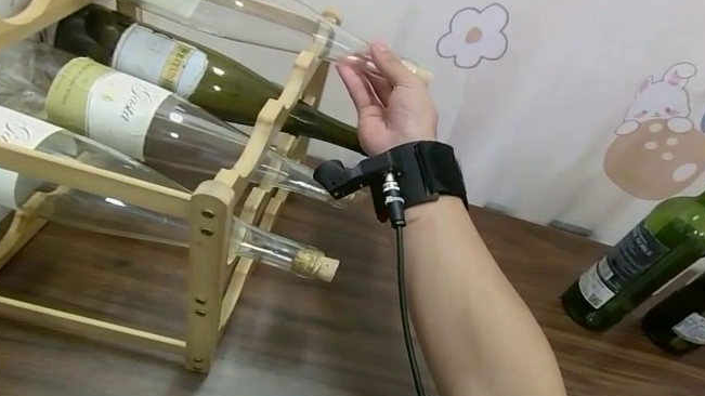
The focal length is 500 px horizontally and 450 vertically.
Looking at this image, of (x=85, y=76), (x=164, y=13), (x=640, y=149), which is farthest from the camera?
(x=640, y=149)

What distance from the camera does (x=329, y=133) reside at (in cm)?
57.7

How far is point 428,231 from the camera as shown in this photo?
370mm

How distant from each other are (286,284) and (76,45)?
0.33 metres

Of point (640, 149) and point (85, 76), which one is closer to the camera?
point (85, 76)

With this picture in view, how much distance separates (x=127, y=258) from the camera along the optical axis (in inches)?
20.94

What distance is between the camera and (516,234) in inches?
29.17

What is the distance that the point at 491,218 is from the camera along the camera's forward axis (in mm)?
784

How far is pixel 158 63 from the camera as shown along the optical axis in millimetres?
507

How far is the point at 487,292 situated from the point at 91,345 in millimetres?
352

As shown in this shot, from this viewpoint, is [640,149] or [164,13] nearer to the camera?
[164,13]

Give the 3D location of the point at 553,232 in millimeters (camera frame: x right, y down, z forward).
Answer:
(304, 58, 742)

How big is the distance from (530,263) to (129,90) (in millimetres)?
542

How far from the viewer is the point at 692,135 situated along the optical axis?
23.91 inches

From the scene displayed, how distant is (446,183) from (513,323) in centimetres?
13.1

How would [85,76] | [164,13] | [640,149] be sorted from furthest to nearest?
1. [640,149]
2. [164,13]
3. [85,76]

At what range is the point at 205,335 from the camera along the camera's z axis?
404mm

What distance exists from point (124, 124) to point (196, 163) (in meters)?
0.12

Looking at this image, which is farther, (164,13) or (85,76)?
(164,13)

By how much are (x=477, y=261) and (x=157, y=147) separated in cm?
37.5

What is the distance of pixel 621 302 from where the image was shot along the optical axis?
1.928 feet

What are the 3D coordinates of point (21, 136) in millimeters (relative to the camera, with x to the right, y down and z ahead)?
(-225, -46, 367)

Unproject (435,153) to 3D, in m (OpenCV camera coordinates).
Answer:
(0.066, -0.039, 0.399)
